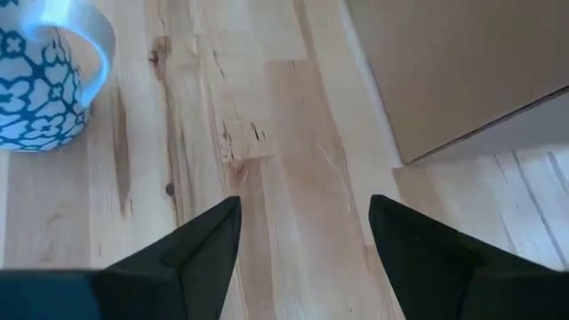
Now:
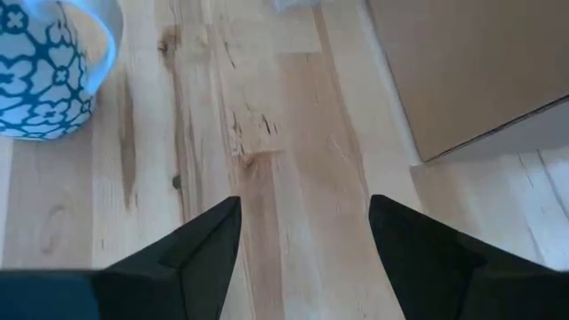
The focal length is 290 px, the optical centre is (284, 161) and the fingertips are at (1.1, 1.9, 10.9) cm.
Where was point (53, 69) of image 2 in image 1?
[49, 87]
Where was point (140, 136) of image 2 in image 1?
[134, 145]
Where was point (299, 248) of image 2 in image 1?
[288, 248]
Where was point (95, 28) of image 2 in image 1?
[87, 44]
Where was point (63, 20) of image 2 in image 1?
[57, 40]
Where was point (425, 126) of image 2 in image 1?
[406, 130]
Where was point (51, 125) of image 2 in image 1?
[46, 138]
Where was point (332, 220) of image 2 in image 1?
[319, 220]
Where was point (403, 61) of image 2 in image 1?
[385, 69]
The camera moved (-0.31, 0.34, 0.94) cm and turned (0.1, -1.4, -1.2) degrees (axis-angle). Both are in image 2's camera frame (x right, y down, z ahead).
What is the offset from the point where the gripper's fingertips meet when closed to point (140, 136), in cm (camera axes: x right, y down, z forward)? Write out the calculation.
Same point in image 1: (134, 145)
Lens distortion: small
Without the rotation = (134, 145) rotated by (-0.1, 1.4, 1.2) degrees = (143, 143)
Shift in y = 143 - 136 = 7 px, too small to triangulate
Depth ~ 17.9 cm
Right of the camera = (x - centre x) * depth / focal length = (140 - 284) * 17.9 / 290 = -8.9 cm
Down from the camera = (y - centre y) * depth / focal length = (136 - 161) * 17.9 / 290 = -1.5 cm
From the fingertips = (right, down, depth) - fingertips = (-8.9, -1.5, 17.9) - (1.1, 1.9, 10.9) = (-10.0, -3.4, 7.0) cm
Between the fingers? no
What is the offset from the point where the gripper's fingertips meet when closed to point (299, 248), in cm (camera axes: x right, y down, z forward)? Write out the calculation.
Same point in image 1: (288, 248)
Lens distortion: small
Without the rotation = (288, 248) rotated by (-0.1, 1.4, 1.2) degrees = (293, 249)
Shift in x = 293 - 299 = -6 px, too small to triangulate
Depth ~ 16.8 cm
Right of the camera = (x - centre x) * depth / focal length = (299 - 284) * 16.8 / 290 = 0.9 cm
Down from the camera = (y - centre y) * depth / focal length = (248 - 161) * 16.8 / 290 = 5.0 cm
From the fingertips = (right, down, depth) - fingertips = (0.9, 5.0, 16.8) - (1.1, 1.9, 10.9) = (-0.2, 3.1, 5.9) cm
Between the fingers? no
